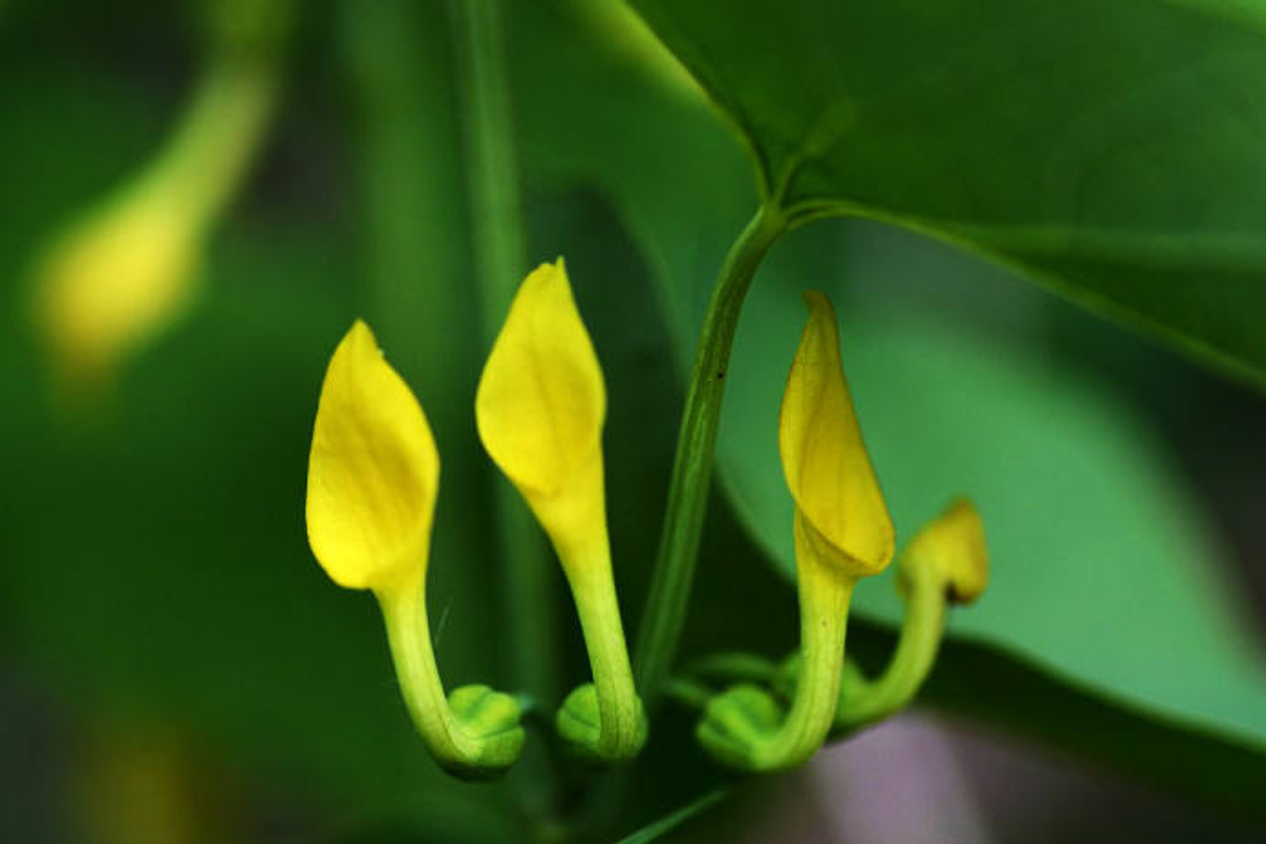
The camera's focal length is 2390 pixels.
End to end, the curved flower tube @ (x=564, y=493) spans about 1.1 inches.
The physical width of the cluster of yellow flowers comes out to 1.5 inches.
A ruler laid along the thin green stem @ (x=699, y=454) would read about 1.2 inches.
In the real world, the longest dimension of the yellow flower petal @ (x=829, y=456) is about 0.7 inches.
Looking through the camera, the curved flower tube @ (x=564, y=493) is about 5.5 inches away.
